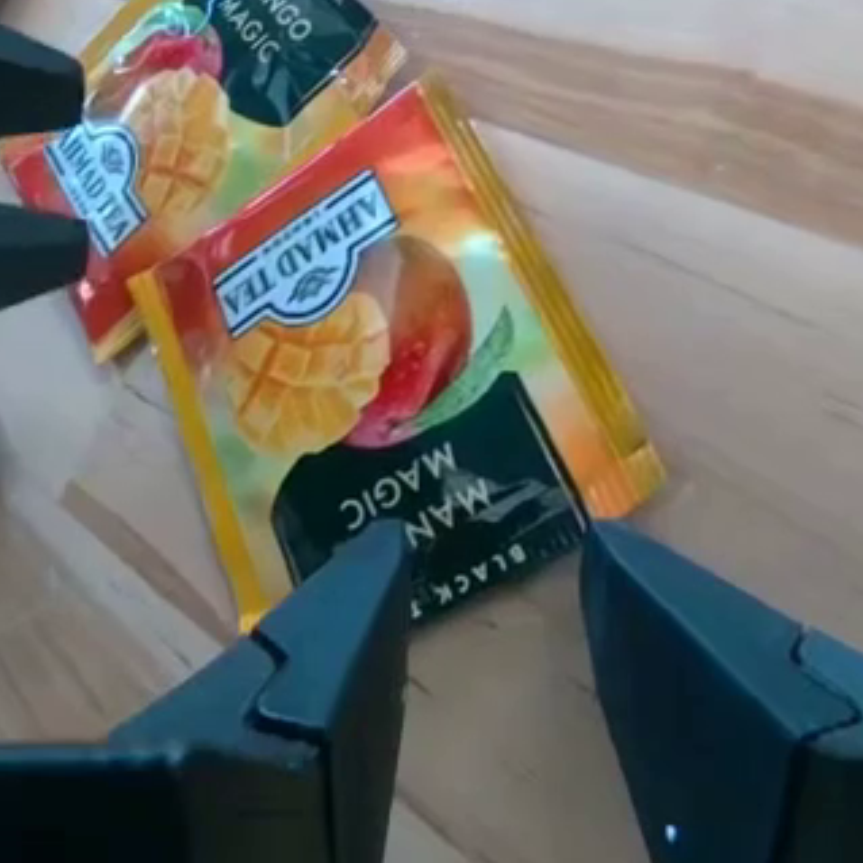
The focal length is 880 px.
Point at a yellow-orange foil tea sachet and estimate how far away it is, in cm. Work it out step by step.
Position in the image: (396, 388)
Edges: (203, 485), (556, 279)
Apparent size = √((556 − 203)² + (485 − 279)²) = 409 px
Physical size ≈ 6.2 cm
Depth = focal length × physical size / apparent size = 880 × 6.2 / 409 = 13.3 cm
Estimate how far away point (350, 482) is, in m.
0.12
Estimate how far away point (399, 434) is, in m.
0.12
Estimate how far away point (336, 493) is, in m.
0.12
